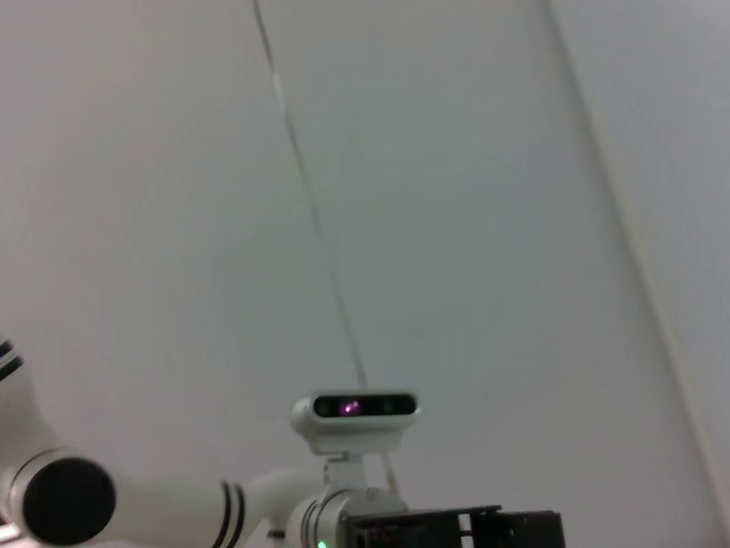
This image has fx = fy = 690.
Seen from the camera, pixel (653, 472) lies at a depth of 769 mm.
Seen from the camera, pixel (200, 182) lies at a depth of 808 mm.
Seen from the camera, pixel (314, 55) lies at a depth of 825 mm.
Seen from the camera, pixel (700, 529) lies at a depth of 761 mm.
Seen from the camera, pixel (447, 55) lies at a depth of 842 mm.
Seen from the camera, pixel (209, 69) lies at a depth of 814 mm.
